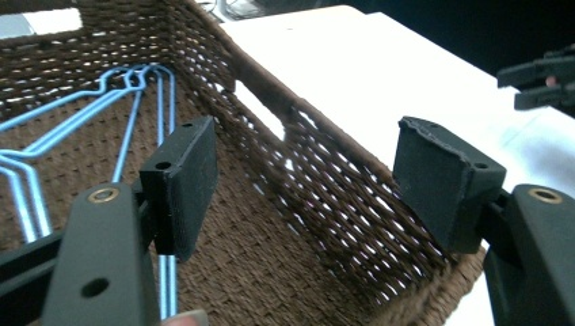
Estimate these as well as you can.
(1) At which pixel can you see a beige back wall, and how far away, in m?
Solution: I don't see the beige back wall anywhere in the frame.
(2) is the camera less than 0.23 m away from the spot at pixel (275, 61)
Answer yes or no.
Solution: No
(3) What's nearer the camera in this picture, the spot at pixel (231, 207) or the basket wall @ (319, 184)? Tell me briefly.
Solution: The basket wall @ (319, 184) is closer.
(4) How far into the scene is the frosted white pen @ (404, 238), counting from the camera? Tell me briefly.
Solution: No frosted white pen in view, so I can't say.
